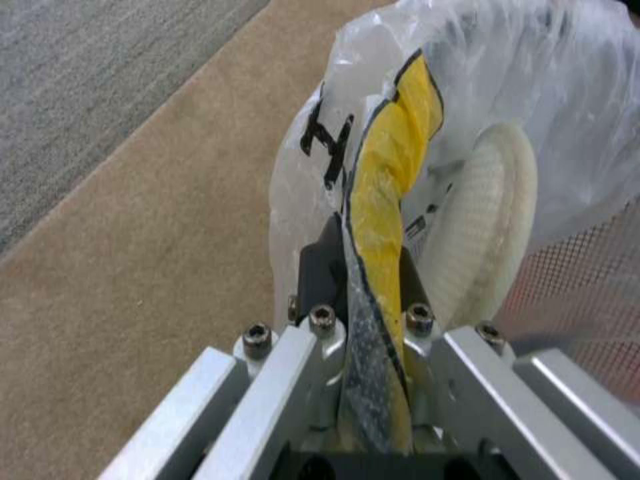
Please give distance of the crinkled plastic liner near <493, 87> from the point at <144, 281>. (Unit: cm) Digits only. 40.3
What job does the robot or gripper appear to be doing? Putting trash in a bin
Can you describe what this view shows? A metal gripper holds a crumpled yellow and clear wrapper with dark edging over a mesh bin lined with translucent plastic. A pale, round, ridged object sits inside the liner. The floor beside the bin is carpeted in brown and gray.
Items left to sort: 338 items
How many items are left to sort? 338 items
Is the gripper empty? No, it is holding a crumpled wrapper.
